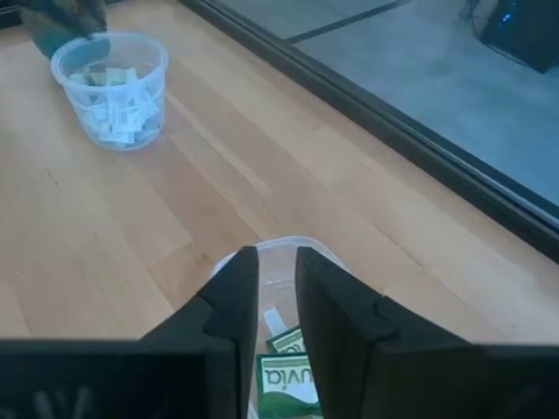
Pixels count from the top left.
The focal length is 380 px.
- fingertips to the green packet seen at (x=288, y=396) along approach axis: 83 mm
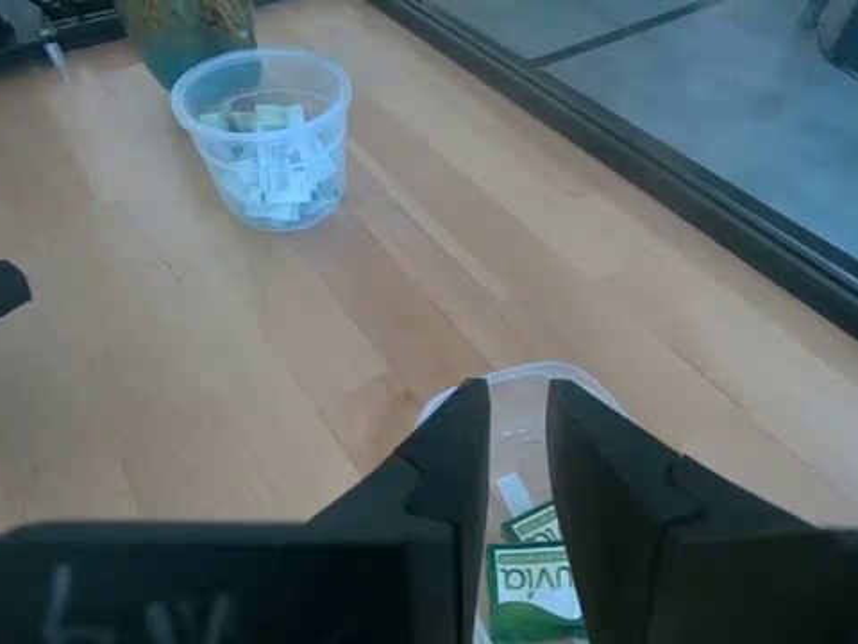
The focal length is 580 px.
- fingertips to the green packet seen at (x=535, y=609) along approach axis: 83 mm
